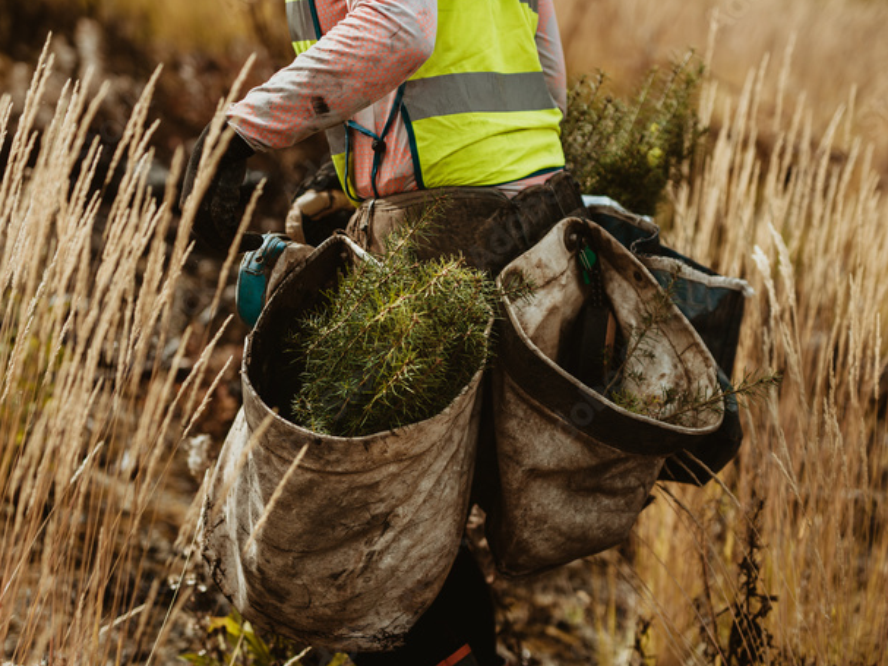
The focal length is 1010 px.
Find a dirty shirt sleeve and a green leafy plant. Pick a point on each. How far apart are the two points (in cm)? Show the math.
Dirty shirt sleeve: at (550, 40), depth ≈ 162.0 cm
Green leafy plant: at (392, 343), depth ≈ 110.5 cm
Offset across the image ≈ 57.1 cm
Depth offset = 162.0 − 110.5 = 51.5 cm
Total distance = √(offset across the image² + depth offset²) = √(57.1² + 51.5²) = 76.9 cm
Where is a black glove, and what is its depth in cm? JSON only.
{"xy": [220, 193], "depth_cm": 131.7}
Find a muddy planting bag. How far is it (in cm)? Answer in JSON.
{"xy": [332, 495], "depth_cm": 115.0}
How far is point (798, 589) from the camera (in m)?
1.496
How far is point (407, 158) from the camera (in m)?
1.347
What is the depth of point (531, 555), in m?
1.379
